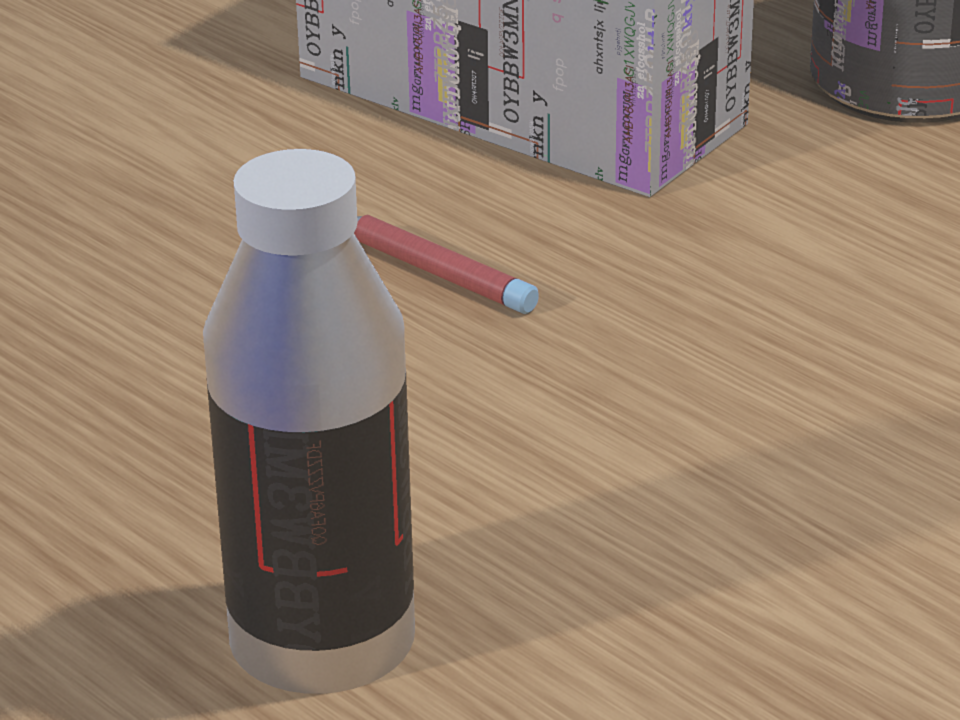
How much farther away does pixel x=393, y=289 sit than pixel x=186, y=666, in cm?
16.0 cm
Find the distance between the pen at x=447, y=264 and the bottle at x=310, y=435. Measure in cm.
22.2 cm
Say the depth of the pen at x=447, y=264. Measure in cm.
88.2 cm
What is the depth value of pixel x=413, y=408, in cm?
82.7 cm
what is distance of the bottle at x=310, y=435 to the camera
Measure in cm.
66.8 cm
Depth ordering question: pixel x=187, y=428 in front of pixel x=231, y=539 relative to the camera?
no
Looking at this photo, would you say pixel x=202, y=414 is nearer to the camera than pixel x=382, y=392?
no
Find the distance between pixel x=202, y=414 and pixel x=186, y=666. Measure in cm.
12.1 cm
